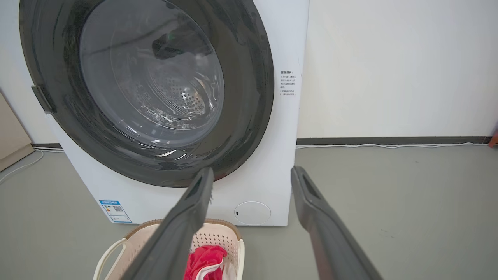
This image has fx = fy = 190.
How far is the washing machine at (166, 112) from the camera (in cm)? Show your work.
True size ≈ 54.2 cm
Endpoints: (45, 112), (298, 112)
Size in the image = 298 − 45 = 253 px
Depth = focal length × true size ÷ size in the image = 190 × 54.2 ÷ 253 = 40.7 cm
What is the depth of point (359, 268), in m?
0.055
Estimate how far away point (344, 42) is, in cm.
72.6
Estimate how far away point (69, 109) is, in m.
0.406
